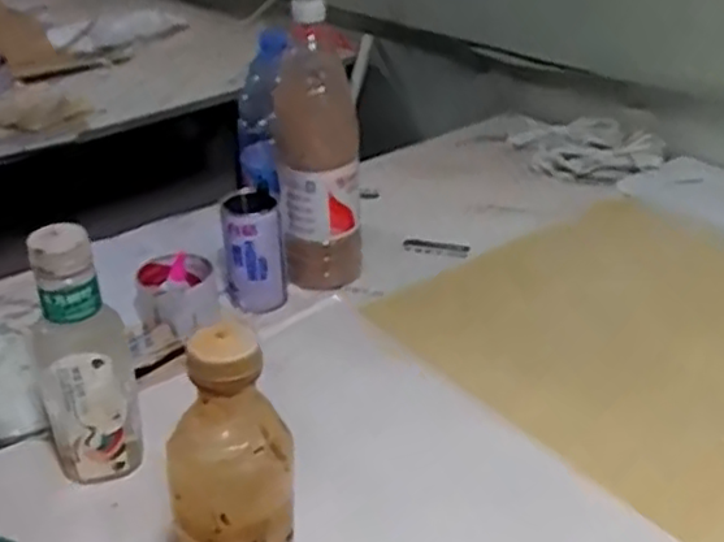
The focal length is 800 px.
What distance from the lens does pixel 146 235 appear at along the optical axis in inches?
44.61

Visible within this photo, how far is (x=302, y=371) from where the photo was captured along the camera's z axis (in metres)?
0.773

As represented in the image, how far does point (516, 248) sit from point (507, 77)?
0.603 metres

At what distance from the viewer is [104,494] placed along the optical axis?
63.0 cm

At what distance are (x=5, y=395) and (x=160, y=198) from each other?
4.273 feet

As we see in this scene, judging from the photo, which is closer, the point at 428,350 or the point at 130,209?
the point at 428,350

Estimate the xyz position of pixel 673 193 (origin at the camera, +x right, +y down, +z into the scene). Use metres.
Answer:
(0.431, -0.108, 1.112)

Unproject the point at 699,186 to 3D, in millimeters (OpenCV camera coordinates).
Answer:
(468, -117, 1114)

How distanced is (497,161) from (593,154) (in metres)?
0.137

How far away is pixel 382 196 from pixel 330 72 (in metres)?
0.352

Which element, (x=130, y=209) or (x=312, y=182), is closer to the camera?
(x=312, y=182)

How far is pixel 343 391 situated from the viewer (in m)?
0.761

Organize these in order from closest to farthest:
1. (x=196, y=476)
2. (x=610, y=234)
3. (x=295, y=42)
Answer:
(x=196, y=476), (x=295, y=42), (x=610, y=234)

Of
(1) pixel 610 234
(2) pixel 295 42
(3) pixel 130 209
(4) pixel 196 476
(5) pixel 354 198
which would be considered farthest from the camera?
(3) pixel 130 209

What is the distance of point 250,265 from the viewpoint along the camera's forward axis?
2.758 ft

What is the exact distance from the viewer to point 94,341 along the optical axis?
0.594m

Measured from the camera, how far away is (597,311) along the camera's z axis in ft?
3.158

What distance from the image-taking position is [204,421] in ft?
1.421

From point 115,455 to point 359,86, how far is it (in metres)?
1.141

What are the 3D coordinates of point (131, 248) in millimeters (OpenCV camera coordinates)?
(-325, -31, 1132)

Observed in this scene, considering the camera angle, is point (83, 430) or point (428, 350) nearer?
point (83, 430)

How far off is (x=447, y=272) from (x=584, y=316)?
0.578 ft

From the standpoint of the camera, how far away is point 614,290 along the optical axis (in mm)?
968
